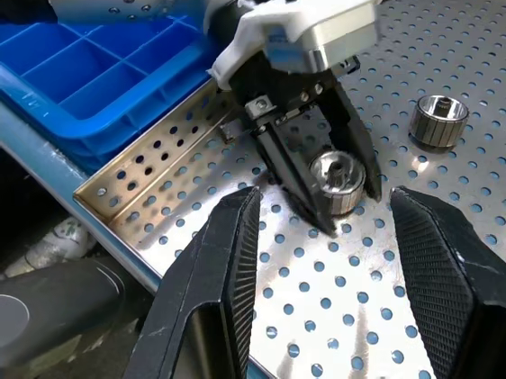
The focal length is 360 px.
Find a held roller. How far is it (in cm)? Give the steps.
Position in the image: (334, 176)
Endpoints: (328, 150), (353, 206)
Span in pixels = sqrt((353 - 328)^2 + (206 - 150)^2) = 61 px
Physical span ≈ 3.9 cm
Distance from the camera = focal length * physical span / span in pixels = 360 * 3.9 / 61 = 23.0 cm
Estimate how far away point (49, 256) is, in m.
0.90
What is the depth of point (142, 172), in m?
0.24
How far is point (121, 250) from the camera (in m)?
0.22
